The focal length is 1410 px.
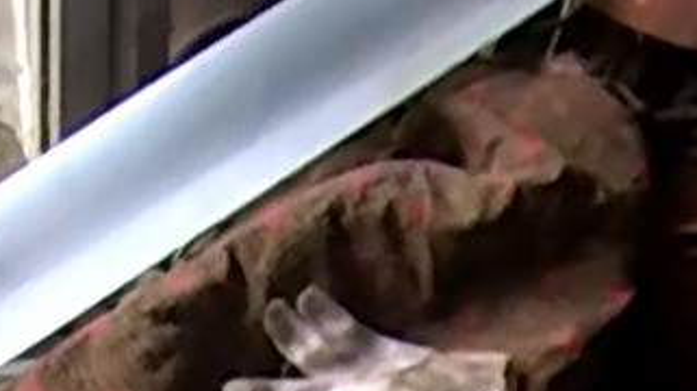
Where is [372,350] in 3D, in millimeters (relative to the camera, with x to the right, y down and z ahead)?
(17, 111, 1011)

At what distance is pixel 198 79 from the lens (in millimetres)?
1094

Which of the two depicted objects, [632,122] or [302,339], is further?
[632,122]

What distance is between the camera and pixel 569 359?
1.002 meters

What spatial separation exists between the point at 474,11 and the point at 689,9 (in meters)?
0.173

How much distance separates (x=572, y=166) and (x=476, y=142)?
3.58 inches

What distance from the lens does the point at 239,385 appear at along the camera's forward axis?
980 mm

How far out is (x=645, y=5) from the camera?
1184 millimetres

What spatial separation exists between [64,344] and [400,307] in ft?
0.787

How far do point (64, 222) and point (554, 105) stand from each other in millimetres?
389

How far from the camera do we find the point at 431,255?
1005 millimetres

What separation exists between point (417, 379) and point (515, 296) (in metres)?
0.105

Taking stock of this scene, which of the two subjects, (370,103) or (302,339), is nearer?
(302,339)

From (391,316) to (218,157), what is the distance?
195mm

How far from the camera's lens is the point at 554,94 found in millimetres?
1118

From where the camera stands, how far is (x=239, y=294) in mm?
978

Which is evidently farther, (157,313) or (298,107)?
(298,107)

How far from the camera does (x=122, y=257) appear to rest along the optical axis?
1.069 meters

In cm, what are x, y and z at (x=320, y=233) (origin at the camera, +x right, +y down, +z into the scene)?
(-2.0, 2.7, 99.7)

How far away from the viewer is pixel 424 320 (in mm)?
1017

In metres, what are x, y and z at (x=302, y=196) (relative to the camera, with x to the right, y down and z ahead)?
(-0.033, 0.001, 1.015)
